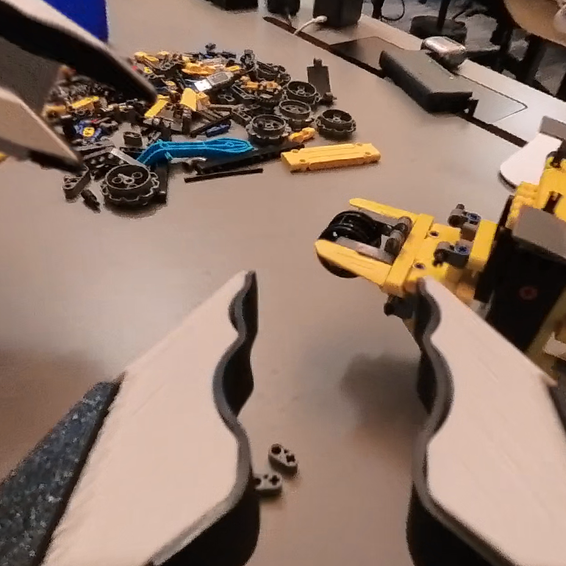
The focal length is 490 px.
| spatial distance point <317, 5> to the vehicle at <551, 279> (inches) | 26.0 |
| camera depth of the vehicle at <551, 279> (inches) | 7.5 |
| spatial distance point <561, 560> to point <139, 527> (inches) | 2.2 |
| additional distance point <416, 460> beyond point <139, 527> (inches) | 6.5 |
